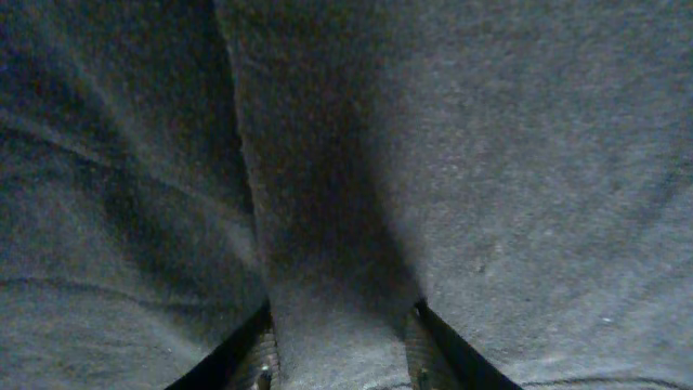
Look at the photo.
What's the sideways correction so the jaws line up with the grey garment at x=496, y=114? A rough figure will do.
=> 3cm to the right
How much up-down offset separates the grey garment from the TCP's approach line in the tool frame? A rough figure will do.
=> 6cm up
How far off is the grey garment from whoever took this picture? A rough figure will do.
=> approx. 7cm
